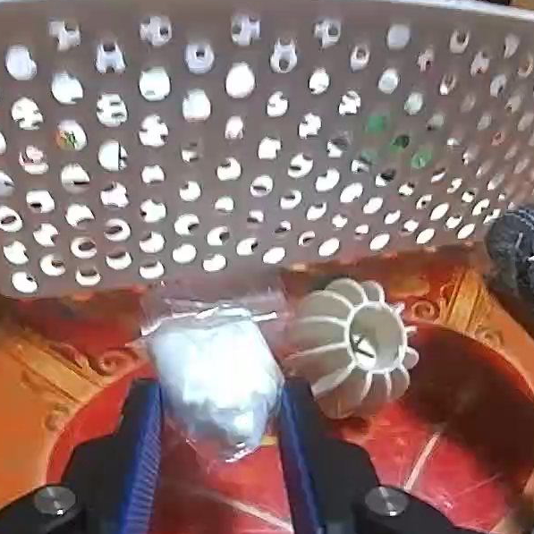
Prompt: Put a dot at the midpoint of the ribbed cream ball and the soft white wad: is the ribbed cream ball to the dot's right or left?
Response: right

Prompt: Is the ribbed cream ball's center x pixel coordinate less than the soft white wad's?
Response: no

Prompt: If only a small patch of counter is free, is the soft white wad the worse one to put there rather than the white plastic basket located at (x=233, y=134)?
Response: no

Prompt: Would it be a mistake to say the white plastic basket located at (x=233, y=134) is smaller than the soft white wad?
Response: yes

